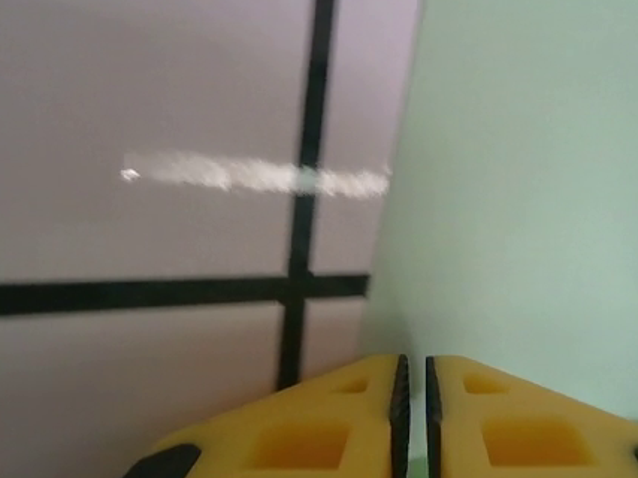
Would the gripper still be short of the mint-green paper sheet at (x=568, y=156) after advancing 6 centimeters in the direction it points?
No
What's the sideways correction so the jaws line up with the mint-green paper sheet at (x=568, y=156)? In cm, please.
Right by 3.0 centimeters
